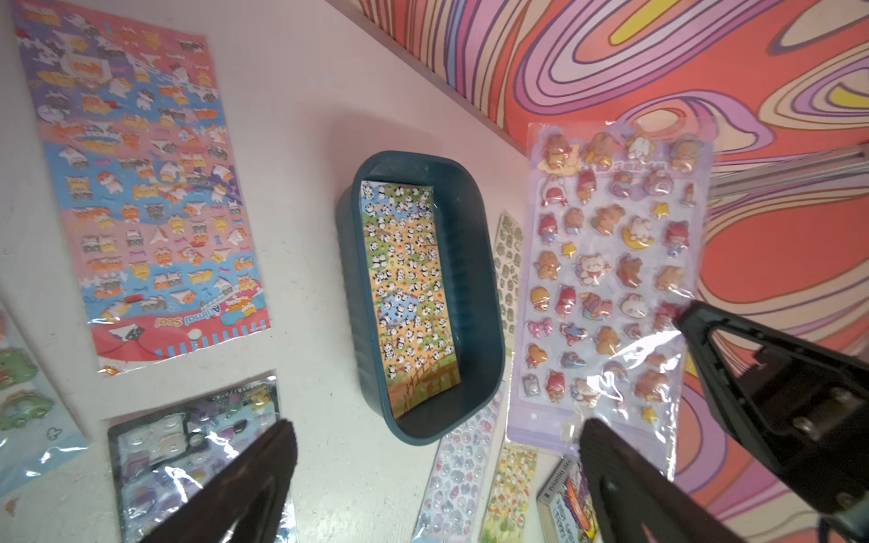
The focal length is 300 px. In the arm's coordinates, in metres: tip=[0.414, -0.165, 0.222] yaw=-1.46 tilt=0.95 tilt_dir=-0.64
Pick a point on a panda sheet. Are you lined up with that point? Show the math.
Panda sheet: pixel (408, 290)
Going straight down, the gripper lands at: (259, 368)
Error right in the picture ≈ 0.140 m
Error up in the picture ≈ 0.067 m
Picture right, in the arm's axes = (cos(yaw), sin(yaw)) = (cos(-1.46), sin(-1.46)) = (0.111, -0.994)
Picture up, in the arm's axes = (-sin(yaw), cos(yaw)) = (0.994, 0.111)
Move = error right × picture right + error up × picture up = 0.140 × (0.111, -0.994) + 0.067 × (0.994, 0.111) = (0.082, -0.132) m
Goal = tip + move = (0.414, -0.165) + (0.082, -0.132) = (0.496, -0.297) m
Distance to move = √(0.082² + (-0.132)²) = 0.155 m
Lined up (within 0.02 m)? 0.155 ≥ 0.02, so no
